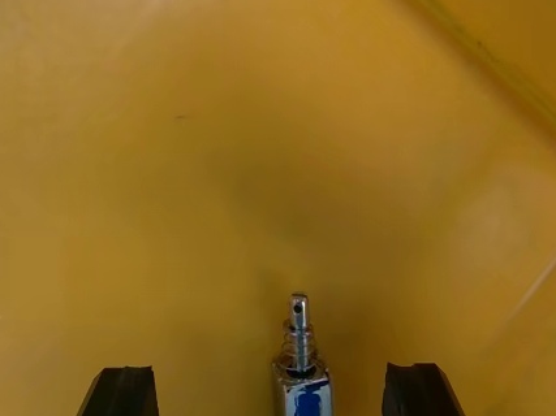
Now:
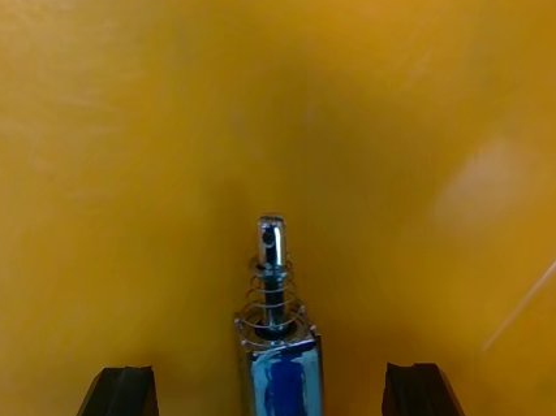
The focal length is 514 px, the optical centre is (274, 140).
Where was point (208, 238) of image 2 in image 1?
[255, 308]
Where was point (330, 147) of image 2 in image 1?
[336, 245]
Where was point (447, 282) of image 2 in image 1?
[420, 337]
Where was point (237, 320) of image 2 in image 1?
[274, 364]
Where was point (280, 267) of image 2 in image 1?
[305, 328]
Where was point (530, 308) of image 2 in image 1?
[482, 356]
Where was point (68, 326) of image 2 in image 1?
[158, 369]
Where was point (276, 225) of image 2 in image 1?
[303, 300]
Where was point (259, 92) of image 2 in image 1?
[290, 211]
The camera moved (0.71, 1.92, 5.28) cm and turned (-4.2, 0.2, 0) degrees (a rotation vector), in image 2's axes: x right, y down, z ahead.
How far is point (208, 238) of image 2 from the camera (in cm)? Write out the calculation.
In image 1: (255, 308)
Lens distortion: small
With the camera's turn undone = (255, 308) rotated by (4.2, -0.2, 0) degrees = (254, 267)
Disparity in x = 254 - 208 = 46 px
Pixels from centre = 254 - 274 = -20 px
Depth = (focal length · move right - pixels from centre · move ahead) / disparity = (514 · 0.71 - (-20) · 5.28) / 46 = (364.94 - (-105.6)) / 46 = 470.54 / 46 = 10.2 cm
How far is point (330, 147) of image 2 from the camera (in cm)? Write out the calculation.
In image 1: (336, 245)
Lens distortion: small
With the camera's turn undone = (336, 245) rotated by (4.2, -0.2, 0) degrees = (333, 206)
Disparity in y = 206 - 147 = 59 px
Pixels from centre = 206 - 140 = 66 px
Depth = (focal length · move down - pixels from centre · move ahead) / disparity = (514 · 1.92 - 66 · 5.28) / 59 = (986.88 - 348.48) / 59 = 638.4 / 59 = 10.8 cm
